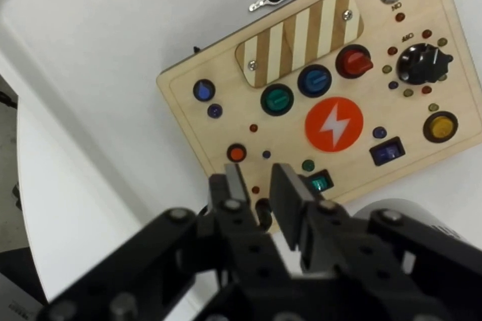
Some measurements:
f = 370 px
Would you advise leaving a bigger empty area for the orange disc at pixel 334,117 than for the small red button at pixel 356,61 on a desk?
yes

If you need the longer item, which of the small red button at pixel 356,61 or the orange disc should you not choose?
the small red button

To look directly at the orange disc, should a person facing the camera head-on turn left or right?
left

